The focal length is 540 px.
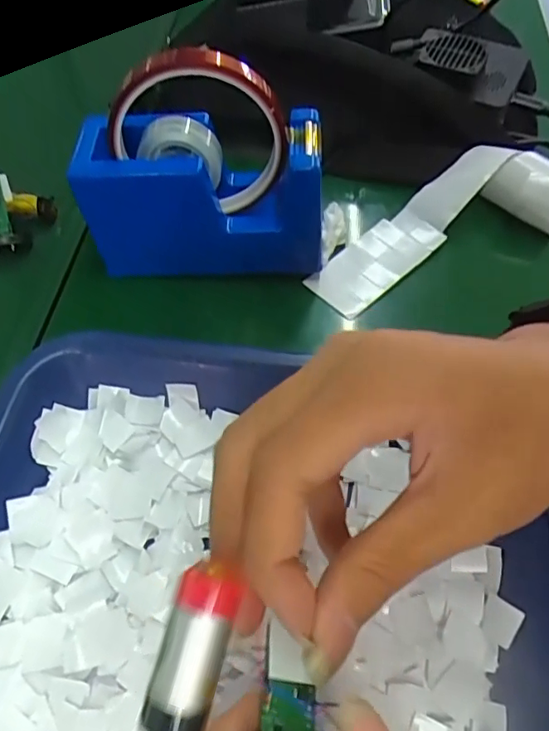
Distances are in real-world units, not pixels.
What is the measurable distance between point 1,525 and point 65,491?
2.8 cm

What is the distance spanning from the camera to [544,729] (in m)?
0.20

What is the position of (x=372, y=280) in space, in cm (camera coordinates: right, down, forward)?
(6.0, -5.2, 32.5)

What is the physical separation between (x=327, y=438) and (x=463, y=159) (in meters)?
0.29

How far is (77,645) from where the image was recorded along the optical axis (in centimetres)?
20.6

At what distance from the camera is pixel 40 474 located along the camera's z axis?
0.24 m

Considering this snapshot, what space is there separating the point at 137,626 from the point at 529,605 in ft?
0.51

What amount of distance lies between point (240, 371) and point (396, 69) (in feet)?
0.80

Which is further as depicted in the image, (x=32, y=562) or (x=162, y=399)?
(x=162, y=399)

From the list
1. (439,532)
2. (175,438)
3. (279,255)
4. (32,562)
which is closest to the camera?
(439,532)

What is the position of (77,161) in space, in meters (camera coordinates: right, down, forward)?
(-0.100, -0.103, 0.271)

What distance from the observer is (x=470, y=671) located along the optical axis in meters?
0.21

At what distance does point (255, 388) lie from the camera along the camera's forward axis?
264 millimetres

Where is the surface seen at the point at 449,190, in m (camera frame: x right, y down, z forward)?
(0.113, -0.114, 0.348)

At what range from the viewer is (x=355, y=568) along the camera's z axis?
147 millimetres

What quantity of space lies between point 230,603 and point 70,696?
0.12m

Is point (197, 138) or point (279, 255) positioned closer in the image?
point (197, 138)

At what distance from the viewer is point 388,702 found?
20.2 centimetres

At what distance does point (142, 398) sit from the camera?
0.884 feet

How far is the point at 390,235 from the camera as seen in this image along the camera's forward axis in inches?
13.49

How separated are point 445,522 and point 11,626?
6.88 inches

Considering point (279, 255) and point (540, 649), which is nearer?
point (540, 649)

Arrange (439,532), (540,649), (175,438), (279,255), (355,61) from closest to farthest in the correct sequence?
(439,532) → (540,649) → (175,438) → (279,255) → (355,61)
